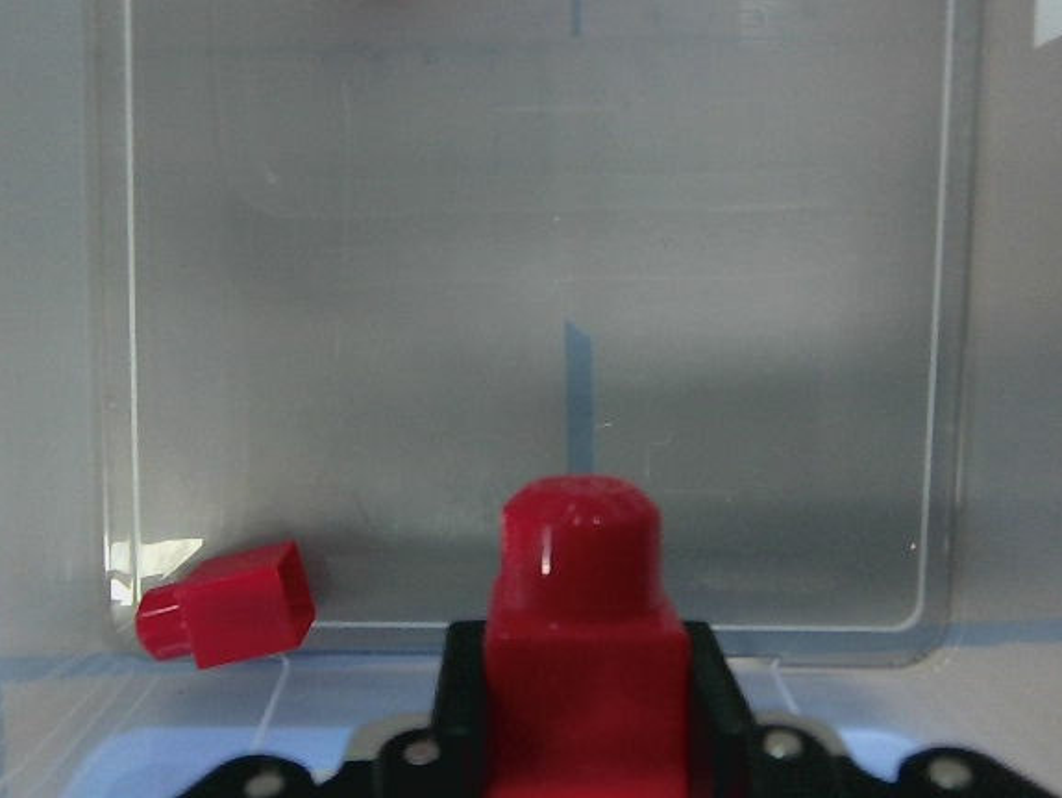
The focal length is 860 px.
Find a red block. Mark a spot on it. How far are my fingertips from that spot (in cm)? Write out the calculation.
Where the fingertips would meet: pixel (587, 665), depth ≈ 16.0 cm
Red block: pixel (243, 604), depth ≈ 29.8 cm
Forward = object depth - fingertip depth = 29.8 - 16.0 = 13.8 cm
Right of the fingertips ≈ -11.0 cm
Down from the fingertips ≈ 2.9 cm
Straight-line distance = √(forward² + right² + down²) = √(13.8² + (-11.0)² + 2.9²) = 17.9 cm
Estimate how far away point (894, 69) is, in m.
0.322
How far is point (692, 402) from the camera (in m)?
0.330
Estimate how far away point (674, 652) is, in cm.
13.8
